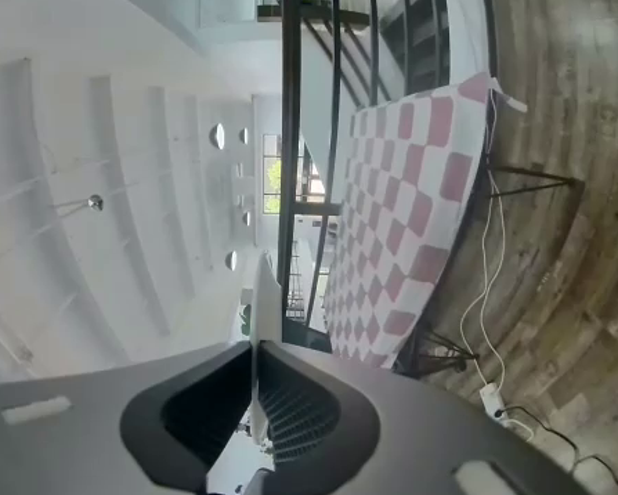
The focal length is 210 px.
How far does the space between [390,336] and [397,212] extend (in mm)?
347

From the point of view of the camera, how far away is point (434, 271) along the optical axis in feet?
1.54

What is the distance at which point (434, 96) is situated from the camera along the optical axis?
0.36 m

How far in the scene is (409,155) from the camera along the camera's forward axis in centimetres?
48.5

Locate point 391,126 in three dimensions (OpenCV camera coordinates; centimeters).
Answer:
(24.8, -33.8, 55.3)

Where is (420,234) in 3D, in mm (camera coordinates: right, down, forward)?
(249, -28, 457)

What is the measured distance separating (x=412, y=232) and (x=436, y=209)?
3.56 inches

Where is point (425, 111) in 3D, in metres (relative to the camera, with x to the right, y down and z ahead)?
(0.265, -0.289, 0.401)

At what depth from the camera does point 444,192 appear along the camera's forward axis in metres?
0.39

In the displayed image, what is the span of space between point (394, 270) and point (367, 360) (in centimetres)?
33.3

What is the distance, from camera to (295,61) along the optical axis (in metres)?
0.80

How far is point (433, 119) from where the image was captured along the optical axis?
381mm

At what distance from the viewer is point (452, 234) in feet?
1.39

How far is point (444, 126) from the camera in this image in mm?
354

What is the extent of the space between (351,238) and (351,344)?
439mm

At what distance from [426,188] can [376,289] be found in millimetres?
347

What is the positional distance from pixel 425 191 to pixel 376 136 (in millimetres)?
324

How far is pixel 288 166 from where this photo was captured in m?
1.03
